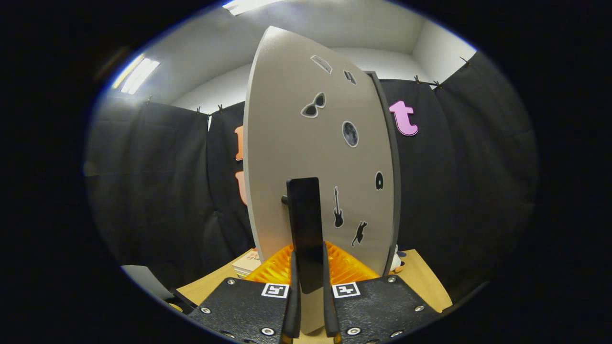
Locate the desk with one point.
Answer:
(425, 281)

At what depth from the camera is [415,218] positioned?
2.453 feet

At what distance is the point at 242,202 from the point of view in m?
1.01

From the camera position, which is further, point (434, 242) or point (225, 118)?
point (225, 118)

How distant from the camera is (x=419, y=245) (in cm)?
72.7

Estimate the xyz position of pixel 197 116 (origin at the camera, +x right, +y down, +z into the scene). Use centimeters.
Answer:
(-100.9, -63.5, 102.0)

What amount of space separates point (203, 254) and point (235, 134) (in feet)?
3.55

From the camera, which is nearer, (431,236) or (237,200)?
(431,236)

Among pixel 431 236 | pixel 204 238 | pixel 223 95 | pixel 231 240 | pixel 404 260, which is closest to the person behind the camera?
pixel 404 260

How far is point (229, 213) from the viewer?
1039mm

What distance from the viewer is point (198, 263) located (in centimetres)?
74.9

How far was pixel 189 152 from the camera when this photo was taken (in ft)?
3.06

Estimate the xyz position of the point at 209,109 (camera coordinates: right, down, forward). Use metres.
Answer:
(-1.144, -0.896, 1.345)

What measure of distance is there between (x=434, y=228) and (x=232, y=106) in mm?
1867

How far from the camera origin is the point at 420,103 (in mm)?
703

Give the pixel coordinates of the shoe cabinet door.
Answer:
[296, 144]

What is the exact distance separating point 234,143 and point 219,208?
1.895 ft

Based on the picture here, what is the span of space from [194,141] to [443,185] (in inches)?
71.19

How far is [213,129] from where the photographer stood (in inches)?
43.49
